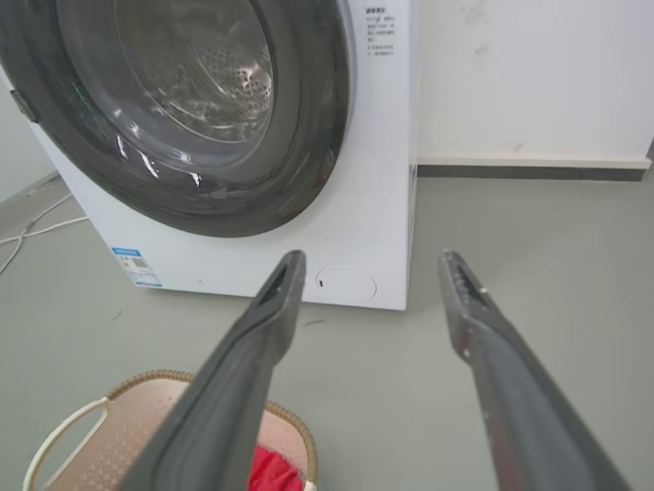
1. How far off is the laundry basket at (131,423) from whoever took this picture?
Approximately 48 centimeters
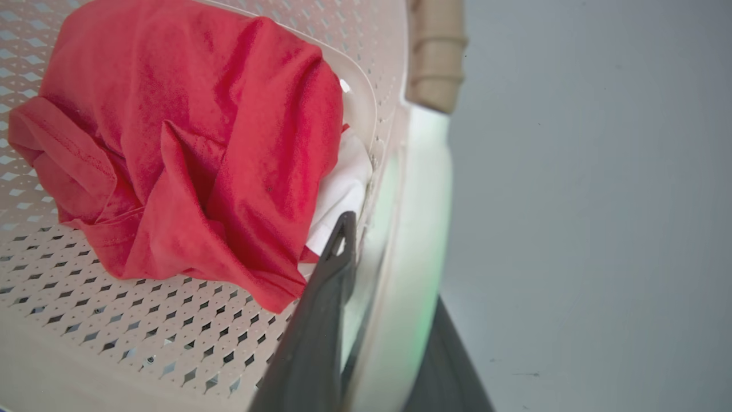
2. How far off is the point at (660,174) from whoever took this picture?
Approximately 38 centimeters
